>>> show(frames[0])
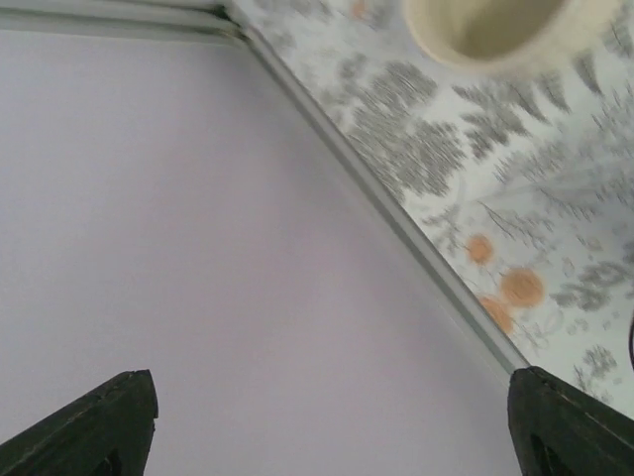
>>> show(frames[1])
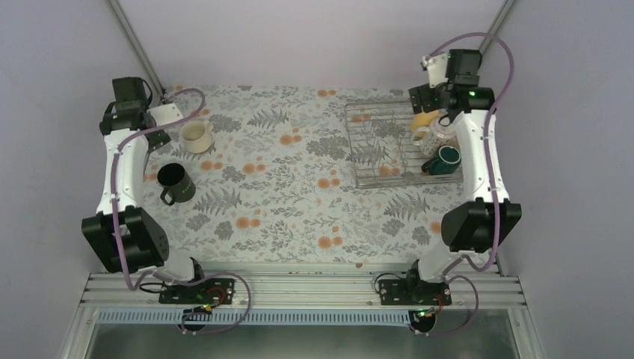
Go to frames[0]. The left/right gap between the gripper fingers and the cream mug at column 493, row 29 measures 10.4 centimetres right.
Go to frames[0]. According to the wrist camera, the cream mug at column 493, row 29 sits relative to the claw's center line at 7.6 centimetres up.
